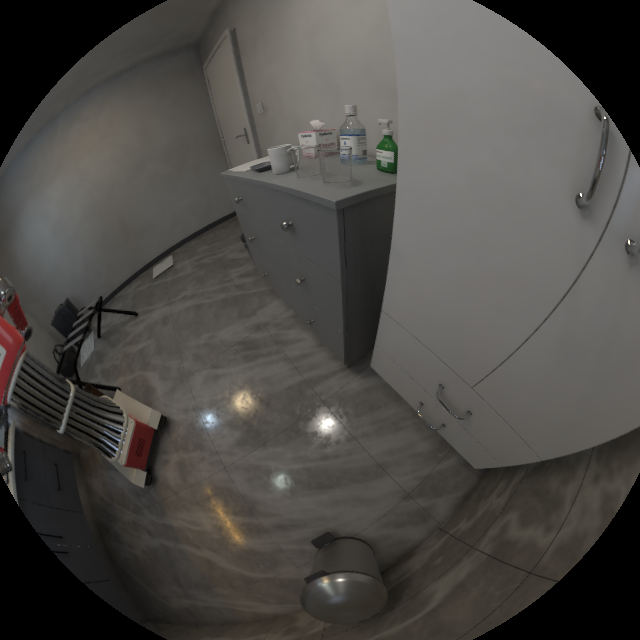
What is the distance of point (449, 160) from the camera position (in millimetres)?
215

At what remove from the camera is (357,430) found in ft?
2.825

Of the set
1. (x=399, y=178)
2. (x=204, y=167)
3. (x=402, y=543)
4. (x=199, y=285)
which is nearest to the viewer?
(x=399, y=178)

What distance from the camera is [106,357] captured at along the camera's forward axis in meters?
1.274

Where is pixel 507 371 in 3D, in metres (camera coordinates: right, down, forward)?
(0.393, 0.108, 0.316)

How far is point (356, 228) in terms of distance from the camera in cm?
47.1

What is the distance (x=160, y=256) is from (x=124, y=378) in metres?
1.663

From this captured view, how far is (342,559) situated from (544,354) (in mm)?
784

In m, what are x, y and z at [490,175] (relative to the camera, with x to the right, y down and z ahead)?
(0.236, -0.200, 0.178)

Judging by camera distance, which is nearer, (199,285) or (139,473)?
(139,473)

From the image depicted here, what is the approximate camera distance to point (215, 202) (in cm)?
217.2

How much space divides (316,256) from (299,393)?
0.682 m

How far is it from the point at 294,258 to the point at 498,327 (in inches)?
26.06

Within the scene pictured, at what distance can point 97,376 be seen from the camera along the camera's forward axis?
1152 millimetres

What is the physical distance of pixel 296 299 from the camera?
103.1 cm

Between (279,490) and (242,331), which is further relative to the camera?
(242,331)

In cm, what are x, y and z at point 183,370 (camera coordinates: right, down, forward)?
(-86.6, 32.0, 113.8)

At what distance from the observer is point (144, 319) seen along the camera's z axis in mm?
1487

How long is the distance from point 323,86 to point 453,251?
3.127 feet

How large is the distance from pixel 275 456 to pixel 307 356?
54.0 centimetres

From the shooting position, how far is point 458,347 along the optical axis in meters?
0.423

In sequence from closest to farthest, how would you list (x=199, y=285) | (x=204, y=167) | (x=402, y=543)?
1. (x=402, y=543)
2. (x=199, y=285)
3. (x=204, y=167)

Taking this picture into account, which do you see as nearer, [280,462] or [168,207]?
[280,462]
